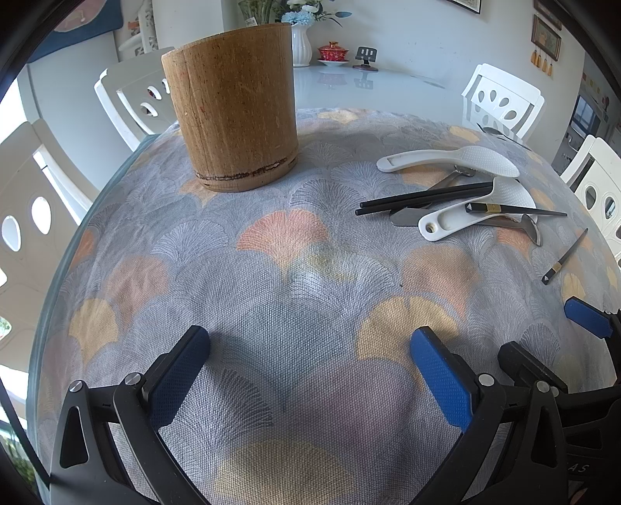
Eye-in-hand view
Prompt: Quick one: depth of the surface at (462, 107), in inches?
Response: approximately 16.8 inches

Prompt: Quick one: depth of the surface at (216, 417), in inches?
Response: approximately 3.3 inches

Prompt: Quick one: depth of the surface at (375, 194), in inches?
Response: approximately 6.6 inches

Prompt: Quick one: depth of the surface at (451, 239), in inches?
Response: approximately 5.6 inches

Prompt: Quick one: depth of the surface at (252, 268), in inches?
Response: approximately 5.1 inches

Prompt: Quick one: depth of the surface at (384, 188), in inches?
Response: approximately 6.8 inches

